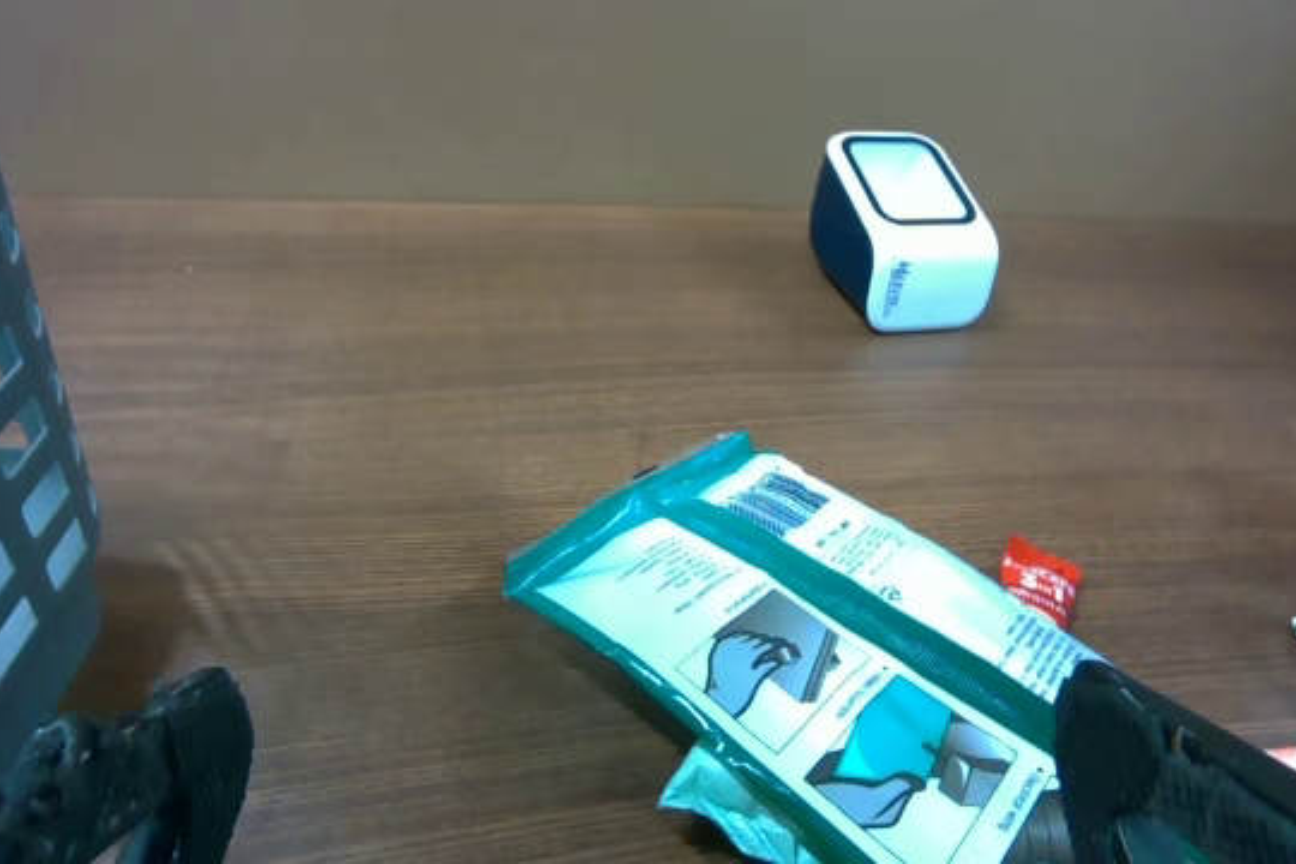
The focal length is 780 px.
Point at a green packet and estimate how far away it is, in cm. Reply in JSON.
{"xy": [874, 723], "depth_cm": 22.0}
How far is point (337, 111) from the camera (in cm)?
53.4
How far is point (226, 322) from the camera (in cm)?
43.3
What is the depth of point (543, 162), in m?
0.580
